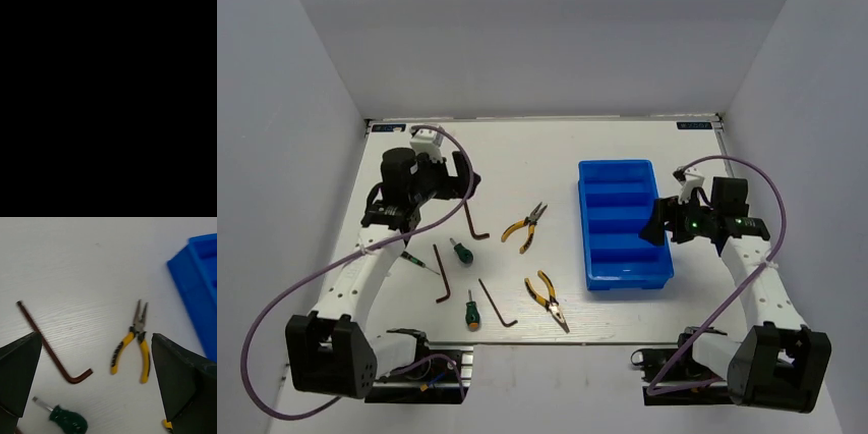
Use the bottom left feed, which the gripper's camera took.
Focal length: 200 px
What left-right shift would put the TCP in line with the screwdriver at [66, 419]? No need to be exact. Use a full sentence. I need to move sideways to line up with the screwdriver at [66, 419], and the move is 5 centimeters left.
